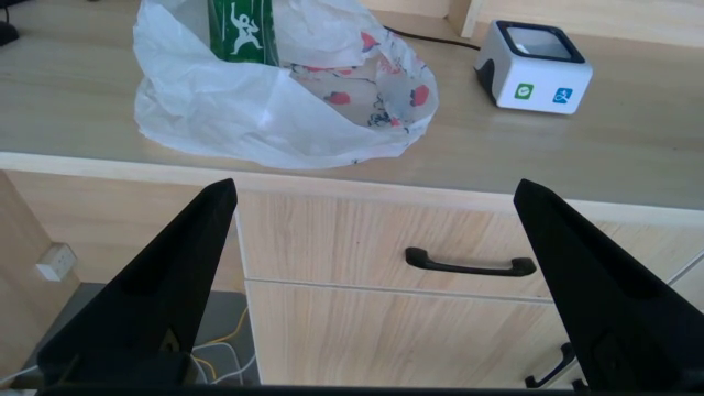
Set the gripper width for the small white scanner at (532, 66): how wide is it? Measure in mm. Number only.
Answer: 127
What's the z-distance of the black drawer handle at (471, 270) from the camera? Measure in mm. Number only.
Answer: 336
